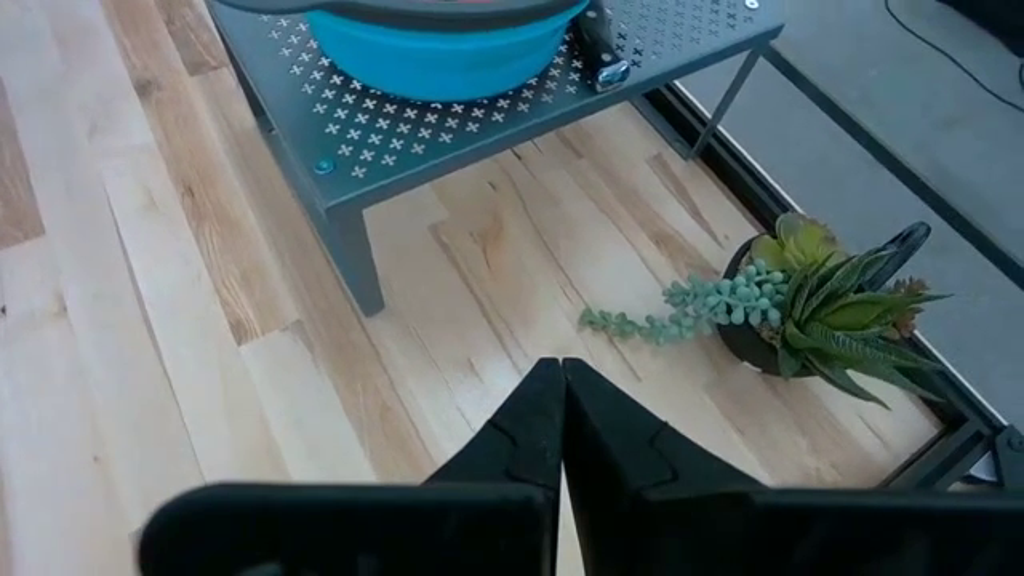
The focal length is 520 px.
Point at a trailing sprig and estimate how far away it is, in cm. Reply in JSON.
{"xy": [741, 298], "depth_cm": 31.7}
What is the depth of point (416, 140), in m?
0.268
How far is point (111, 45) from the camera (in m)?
0.460
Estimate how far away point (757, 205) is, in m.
0.437
